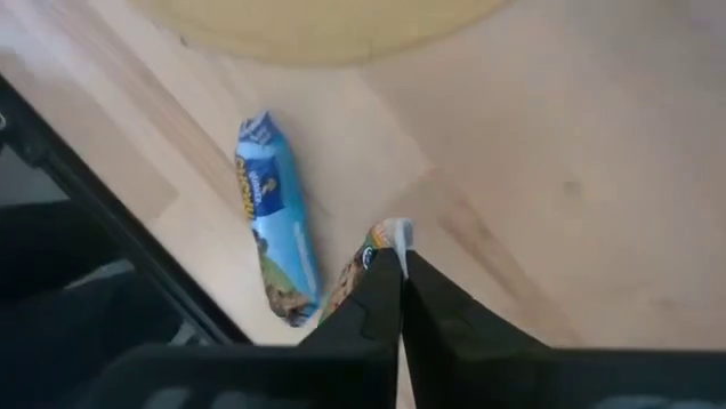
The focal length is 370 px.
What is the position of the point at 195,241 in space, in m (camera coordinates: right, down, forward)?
(-0.117, 0.026, 0.256)

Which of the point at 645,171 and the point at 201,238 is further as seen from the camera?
the point at 201,238

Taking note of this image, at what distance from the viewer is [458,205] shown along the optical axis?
0.632 ft

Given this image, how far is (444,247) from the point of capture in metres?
0.20

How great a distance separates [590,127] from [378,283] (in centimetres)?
14.1

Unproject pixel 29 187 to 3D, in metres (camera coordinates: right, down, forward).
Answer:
(-0.241, -0.012, 0.262)

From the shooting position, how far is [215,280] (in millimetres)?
264

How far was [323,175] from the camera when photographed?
8.21 inches

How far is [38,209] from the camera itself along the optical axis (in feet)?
0.90

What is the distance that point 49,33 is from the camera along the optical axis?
0.746 ft

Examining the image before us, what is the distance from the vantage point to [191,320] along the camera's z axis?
0.27 metres

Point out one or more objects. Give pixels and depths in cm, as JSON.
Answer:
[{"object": "blue bar", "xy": [272, 227], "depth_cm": 19.1}]

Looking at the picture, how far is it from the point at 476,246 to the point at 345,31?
129mm

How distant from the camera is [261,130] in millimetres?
188

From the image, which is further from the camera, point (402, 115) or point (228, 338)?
point (228, 338)

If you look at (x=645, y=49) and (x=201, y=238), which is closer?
(x=645, y=49)

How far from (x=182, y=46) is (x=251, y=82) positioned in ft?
0.15

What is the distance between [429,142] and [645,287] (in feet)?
0.43
